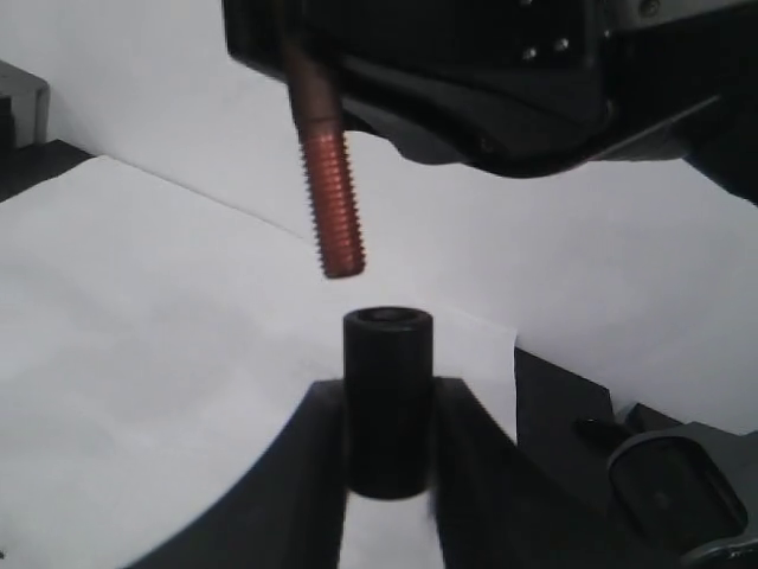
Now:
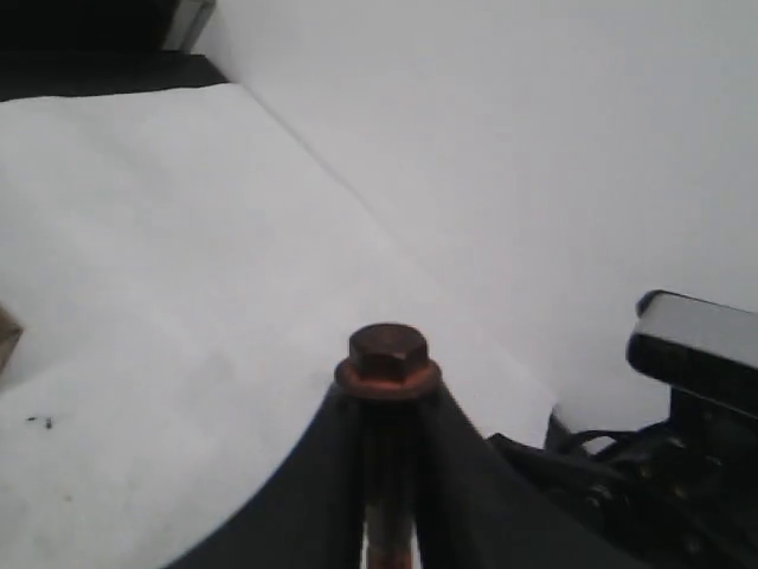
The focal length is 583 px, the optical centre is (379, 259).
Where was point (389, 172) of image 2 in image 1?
[278, 185]
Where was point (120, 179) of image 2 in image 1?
[4, 296]
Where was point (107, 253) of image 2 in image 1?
[11, 373]
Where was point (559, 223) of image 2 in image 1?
[447, 175]
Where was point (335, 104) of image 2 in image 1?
[203, 140]
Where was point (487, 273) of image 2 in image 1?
[403, 244]
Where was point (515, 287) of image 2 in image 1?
[433, 248]
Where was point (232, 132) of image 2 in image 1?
[111, 203]
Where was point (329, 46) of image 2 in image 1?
[175, 88]
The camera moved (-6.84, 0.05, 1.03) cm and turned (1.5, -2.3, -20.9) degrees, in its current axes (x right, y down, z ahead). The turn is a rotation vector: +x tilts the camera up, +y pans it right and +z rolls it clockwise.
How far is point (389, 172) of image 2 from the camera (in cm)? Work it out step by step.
Match in image 1: (278, 185)
Lens distortion: small
With the camera's turn undone = (278, 185) rotated by (-1.5, 2.3, 20.9) degrees = (332, 174)
Disparity in x = 332 - 389 = -57 px
Pixels from centre = 332 - 379 = -47 px
Depth = (focal length × move right - pixels from centre × move ahead) / disparity = (583 × (-6.84) - (-47) × 1.03) / (-57) = (-3987.72 - (-48.41)) / (-57) = -3939.31 / (-57) = 69.1 cm
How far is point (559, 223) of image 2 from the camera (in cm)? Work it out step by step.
Match in image 1: (447, 175)
Lens distortion: small
With the camera's turn undone = (447, 175) rotated by (-1.5, 2.3, 20.9) degrees = (493, 224)
Disparity in x = 493 - 559 = -66 px
Pixels from centre = 493 - 379 = 114 px
Depth = (focal length × move right - pixels from centre × move ahead) / disparity = (583 × (-6.84) - 114 × 1.03) / (-66) = (-3987.72 - 117.42) / (-66) = -4105.14 / (-66) = 62.2 cm
